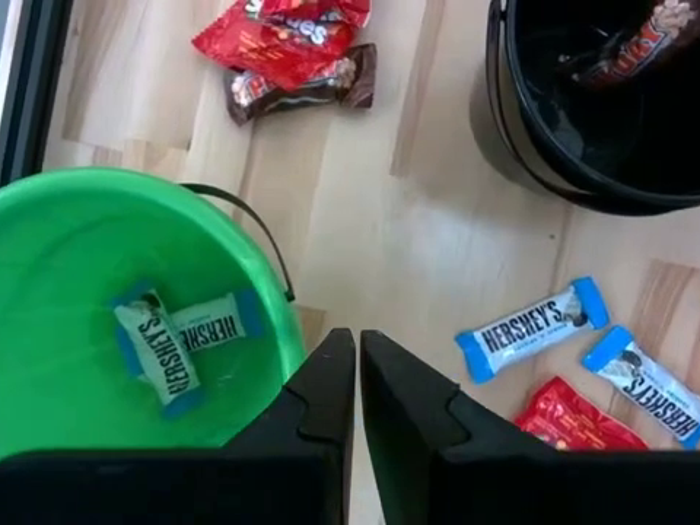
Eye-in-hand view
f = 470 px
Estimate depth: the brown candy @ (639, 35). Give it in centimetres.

26.2

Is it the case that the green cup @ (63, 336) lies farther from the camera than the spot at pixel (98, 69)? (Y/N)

N

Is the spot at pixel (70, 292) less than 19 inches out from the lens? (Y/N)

Y

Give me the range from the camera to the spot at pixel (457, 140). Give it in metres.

0.313

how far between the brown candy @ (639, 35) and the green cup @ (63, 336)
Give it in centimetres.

35.8

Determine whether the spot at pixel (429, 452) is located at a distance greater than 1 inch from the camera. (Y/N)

Y

